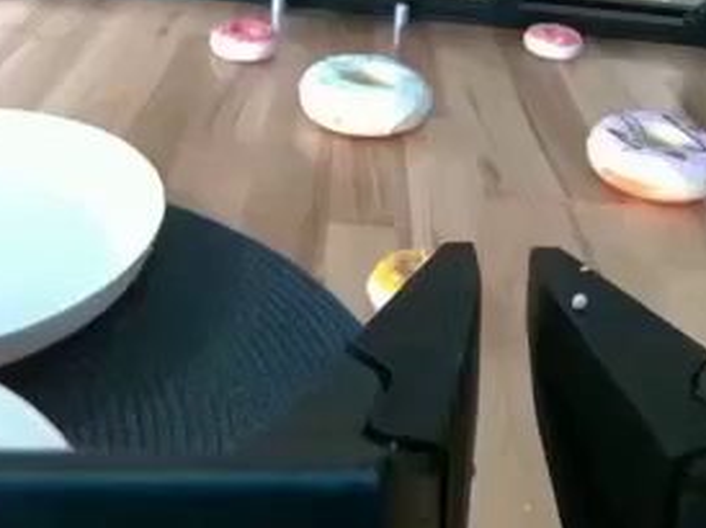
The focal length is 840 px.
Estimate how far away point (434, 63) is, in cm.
65.7
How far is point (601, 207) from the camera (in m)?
0.489
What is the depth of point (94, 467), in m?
0.034
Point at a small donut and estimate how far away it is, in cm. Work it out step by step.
Location: (243, 37)
Edge pixels: (209, 39), (274, 39)
Size in the image = 274 - 209 = 65 px
True size ≈ 4.7 cm
Depth = focal length × true size / size in the image = 840 × 4.7 / 65 = 60.7 cm
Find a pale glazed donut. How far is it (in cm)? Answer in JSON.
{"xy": [655, 158], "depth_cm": 49.4}
